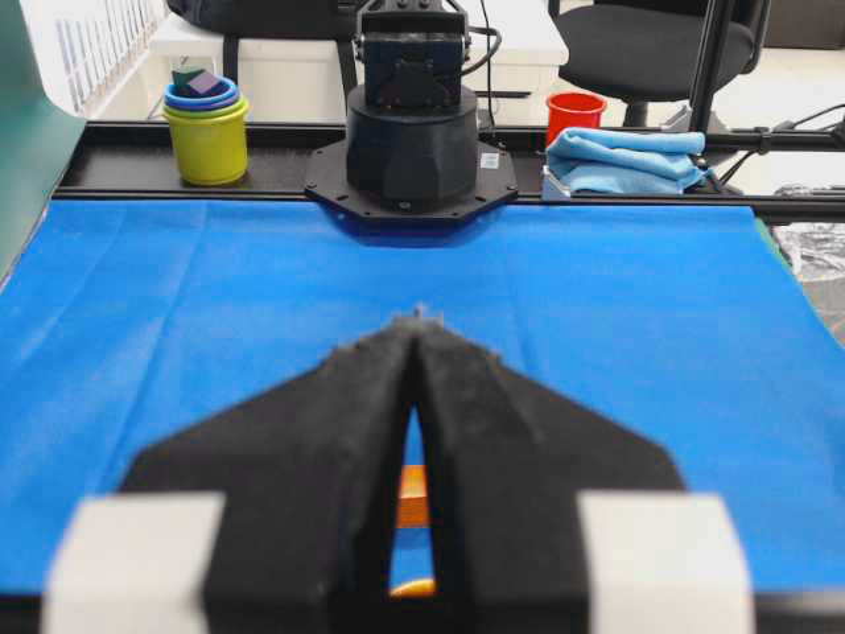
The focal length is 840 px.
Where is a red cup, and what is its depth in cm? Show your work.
Pixel: (577, 111)
Opposite edges: (548, 119), (601, 119)
Size in the image = 601 − 548 = 53 px
True size ≈ 6.0 cm
Distance from the camera = focal length × true size ÷ size in the image = 840 × 6.0 ÷ 53 = 95.1 cm
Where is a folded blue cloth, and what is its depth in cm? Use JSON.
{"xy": [627, 157], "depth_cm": 89.1}
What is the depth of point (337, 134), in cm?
100.5
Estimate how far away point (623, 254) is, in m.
0.771
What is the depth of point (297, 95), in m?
1.920
